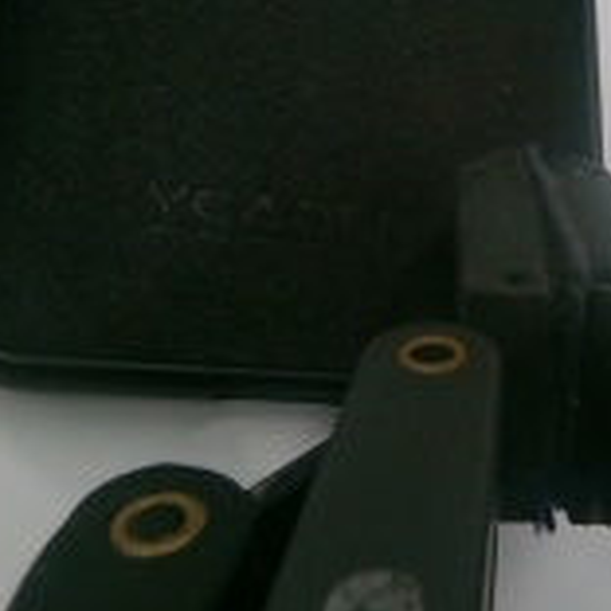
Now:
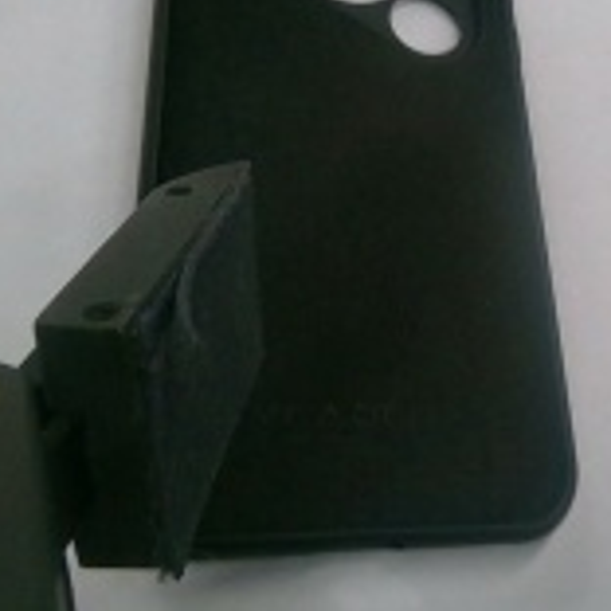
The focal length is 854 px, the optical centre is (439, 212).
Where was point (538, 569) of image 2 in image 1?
out of view
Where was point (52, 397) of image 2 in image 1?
on the gripper
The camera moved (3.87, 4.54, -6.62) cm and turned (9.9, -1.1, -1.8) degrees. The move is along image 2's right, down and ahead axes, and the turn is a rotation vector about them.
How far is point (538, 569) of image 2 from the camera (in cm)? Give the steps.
Match in image 1: out of view, so can't triangulate
Depth by eye ~ 15.3 cm
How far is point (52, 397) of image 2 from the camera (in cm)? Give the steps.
Match in image 1: it moves with the camera, so can't triangulate
Depth by eye ~ 6.9 cm
